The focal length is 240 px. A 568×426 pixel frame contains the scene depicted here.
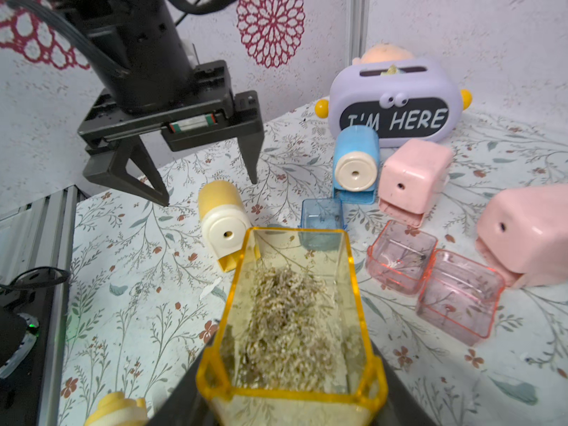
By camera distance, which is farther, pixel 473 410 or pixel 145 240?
pixel 145 240

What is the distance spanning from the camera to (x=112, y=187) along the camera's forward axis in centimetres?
18.3

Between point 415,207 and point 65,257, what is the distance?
0.459 meters

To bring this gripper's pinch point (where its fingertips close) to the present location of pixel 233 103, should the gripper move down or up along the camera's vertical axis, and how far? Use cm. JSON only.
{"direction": "up", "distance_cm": 12.4}

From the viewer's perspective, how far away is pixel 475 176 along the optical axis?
1.083 ft

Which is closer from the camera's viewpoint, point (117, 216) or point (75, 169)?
point (117, 216)

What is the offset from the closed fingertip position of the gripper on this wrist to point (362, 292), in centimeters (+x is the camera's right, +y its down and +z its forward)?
(7.8, 2.6, 14.6)

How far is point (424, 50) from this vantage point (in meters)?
0.520

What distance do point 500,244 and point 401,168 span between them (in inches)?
4.13

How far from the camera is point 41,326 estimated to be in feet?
0.860

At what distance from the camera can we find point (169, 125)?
16.3cm

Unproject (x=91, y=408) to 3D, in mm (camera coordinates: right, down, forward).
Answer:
(-165, 155, 210)

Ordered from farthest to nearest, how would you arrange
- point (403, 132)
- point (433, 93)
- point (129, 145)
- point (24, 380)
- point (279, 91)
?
point (279, 91)
point (403, 132)
point (433, 93)
point (24, 380)
point (129, 145)

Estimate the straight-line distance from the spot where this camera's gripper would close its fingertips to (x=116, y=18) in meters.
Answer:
0.168

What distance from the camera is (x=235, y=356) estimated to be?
0.088 meters

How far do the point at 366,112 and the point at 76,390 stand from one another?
0.459 meters

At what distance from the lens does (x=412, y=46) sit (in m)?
0.538

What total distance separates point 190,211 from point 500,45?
23.74 inches

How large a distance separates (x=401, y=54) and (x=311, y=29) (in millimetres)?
229

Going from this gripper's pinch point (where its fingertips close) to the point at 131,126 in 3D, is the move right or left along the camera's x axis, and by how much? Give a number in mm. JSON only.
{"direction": "left", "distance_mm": 103}

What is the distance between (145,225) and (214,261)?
143mm

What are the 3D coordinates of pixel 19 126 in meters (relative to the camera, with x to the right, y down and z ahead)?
(-0.429, -0.131, 0.395)

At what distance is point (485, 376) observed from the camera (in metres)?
0.182

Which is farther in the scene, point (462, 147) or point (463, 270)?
point (462, 147)

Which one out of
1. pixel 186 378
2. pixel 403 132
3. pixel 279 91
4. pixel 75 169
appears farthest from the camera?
pixel 279 91

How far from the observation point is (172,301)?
26.8cm

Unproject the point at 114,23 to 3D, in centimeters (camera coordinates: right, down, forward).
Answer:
(-8.6, -9.0, 12.2)
